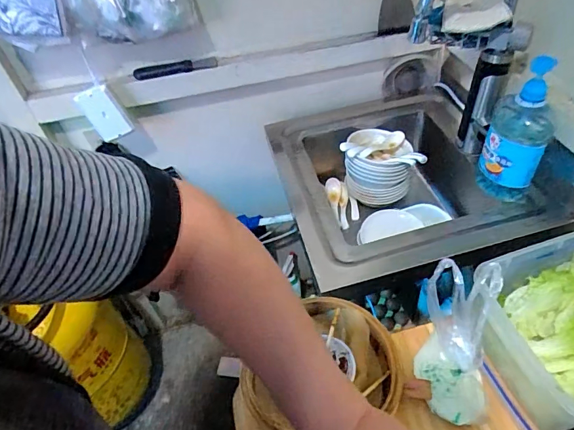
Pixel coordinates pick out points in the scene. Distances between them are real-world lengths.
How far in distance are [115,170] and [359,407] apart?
9.65 inches

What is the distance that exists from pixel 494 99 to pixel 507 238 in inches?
10.95

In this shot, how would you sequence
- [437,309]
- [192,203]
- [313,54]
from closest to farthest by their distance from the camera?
[192,203] → [437,309] → [313,54]

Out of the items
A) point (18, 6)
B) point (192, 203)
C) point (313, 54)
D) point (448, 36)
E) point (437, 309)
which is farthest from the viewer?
point (313, 54)

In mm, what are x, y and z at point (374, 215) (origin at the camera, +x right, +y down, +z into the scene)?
(212, 1, 979)

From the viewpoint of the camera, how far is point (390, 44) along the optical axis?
101.0cm

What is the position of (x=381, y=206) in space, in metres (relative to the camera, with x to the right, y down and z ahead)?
(0.237, -0.022, 1.015)

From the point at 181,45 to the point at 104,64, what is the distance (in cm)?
14.7

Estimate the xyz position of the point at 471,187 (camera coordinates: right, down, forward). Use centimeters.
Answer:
(48.6, -7.1, 105.1)

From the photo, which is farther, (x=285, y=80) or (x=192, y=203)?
(x=285, y=80)

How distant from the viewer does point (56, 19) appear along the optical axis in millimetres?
667

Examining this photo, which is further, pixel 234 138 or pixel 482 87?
pixel 234 138

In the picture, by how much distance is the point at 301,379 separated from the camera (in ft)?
1.056

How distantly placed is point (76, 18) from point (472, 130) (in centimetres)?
73.7

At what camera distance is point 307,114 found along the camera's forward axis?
1.127 meters

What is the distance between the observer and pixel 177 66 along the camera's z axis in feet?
2.889

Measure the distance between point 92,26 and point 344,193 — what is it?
647mm

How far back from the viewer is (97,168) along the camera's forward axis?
246 mm

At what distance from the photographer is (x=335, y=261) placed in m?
0.707

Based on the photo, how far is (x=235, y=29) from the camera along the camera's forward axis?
0.989m

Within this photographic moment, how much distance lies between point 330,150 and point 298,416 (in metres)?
0.790

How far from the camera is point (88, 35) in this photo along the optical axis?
749mm

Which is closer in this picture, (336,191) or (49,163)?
(49,163)
